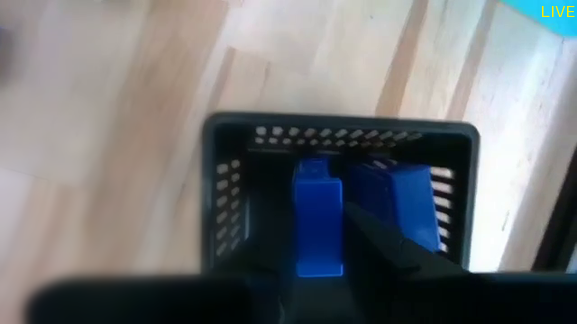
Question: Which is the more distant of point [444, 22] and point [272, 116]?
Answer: Point [444, 22]

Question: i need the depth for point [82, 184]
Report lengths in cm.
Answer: 15.1 centimeters

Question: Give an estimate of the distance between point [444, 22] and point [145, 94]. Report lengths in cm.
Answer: 17.6 centimeters

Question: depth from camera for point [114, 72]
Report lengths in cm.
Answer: 14.9 centimeters

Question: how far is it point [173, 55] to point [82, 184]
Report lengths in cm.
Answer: 8.2 centimeters

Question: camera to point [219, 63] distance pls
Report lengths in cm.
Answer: 15.6 centimeters

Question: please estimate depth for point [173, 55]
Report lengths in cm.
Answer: 15.3 centimeters

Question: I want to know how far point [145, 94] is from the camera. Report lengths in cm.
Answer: 15.2 centimeters

